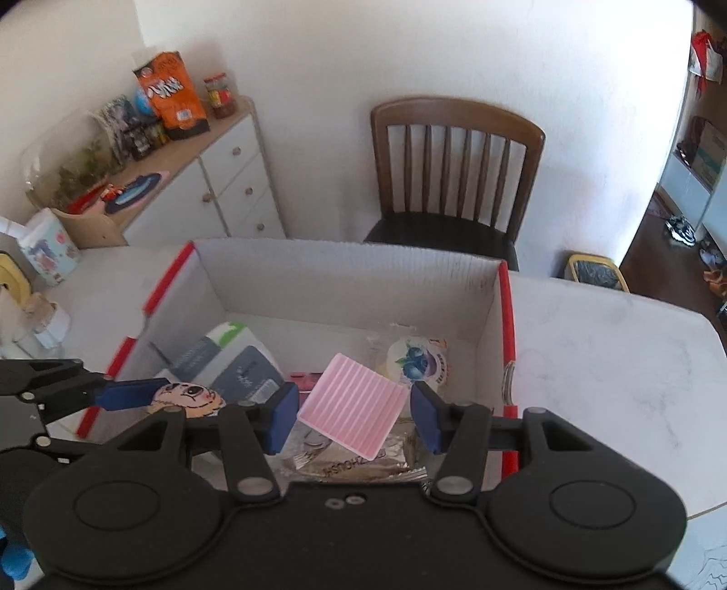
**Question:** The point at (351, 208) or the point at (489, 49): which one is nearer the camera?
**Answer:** The point at (489, 49).

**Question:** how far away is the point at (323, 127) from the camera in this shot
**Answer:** About 0.897 meters.

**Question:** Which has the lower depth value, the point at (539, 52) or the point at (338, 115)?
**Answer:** The point at (539, 52).

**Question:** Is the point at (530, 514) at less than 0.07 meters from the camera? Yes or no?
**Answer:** Yes.

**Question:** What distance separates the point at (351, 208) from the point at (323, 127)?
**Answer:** About 0.305 meters.

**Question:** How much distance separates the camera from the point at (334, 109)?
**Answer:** About 0.847 meters.

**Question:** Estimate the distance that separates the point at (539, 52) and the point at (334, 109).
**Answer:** About 0.599 meters.

